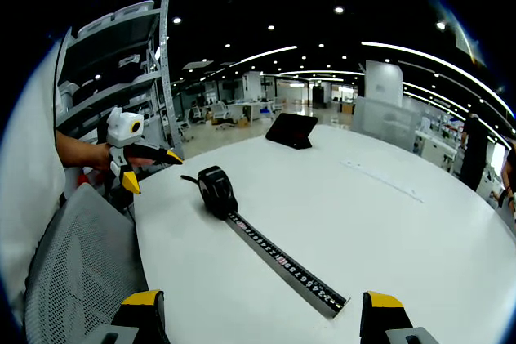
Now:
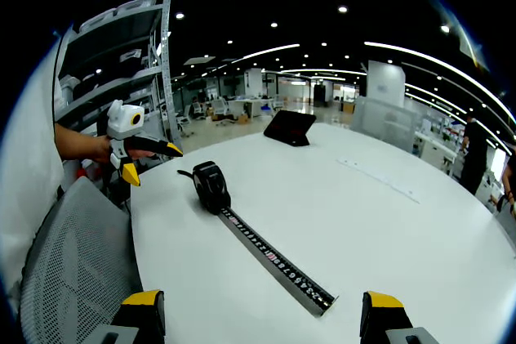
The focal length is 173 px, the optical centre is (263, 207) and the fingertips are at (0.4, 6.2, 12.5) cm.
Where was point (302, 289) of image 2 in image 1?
[314, 292]
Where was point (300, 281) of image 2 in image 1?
[312, 284]
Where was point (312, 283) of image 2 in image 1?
[324, 286]
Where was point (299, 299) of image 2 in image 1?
[310, 302]
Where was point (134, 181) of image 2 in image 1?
[134, 189]
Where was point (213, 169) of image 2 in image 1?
[219, 174]
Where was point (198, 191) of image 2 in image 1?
[204, 197]
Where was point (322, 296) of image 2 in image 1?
[334, 299]
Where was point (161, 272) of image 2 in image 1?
[165, 277]
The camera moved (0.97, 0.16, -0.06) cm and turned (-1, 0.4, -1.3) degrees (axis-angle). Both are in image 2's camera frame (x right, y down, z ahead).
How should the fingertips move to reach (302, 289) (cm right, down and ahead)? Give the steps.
Match in image 1: (314, 292)
Lens distortion: too large to triangulate
Estimated depth ≈ 18.4 cm
Right of the camera ≈ 4.6 cm
Down from the camera ≈ 9.6 cm
From the fingertips = (right, down, depth) - fingertips = (4.6, 9.6, 18.4) - (0.4, 6.2, 12.5) = (4.2, 3.4, 5.9) cm
Between the fingers? no
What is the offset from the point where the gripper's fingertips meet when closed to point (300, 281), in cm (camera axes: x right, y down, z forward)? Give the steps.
Match in image 1: (312, 284)
Lens distortion: small
Without the rotation = (312, 284) rotated by (1, -0.4, 1.3) degrees = (309, 281)
Disparity in x = 309 - 300 = 9 px, too small to triangulate
Estimated depth ≈ 19.3 cm
Right of the camera ≈ 4.5 cm
Down from the camera ≈ 8.9 cm
From the fingertips = (right, down, depth) - fingertips = (4.5, 8.9, 19.3) - (0.4, 6.2, 12.5) = (4.1, 2.7, 6.8) cm
Between the fingers? no
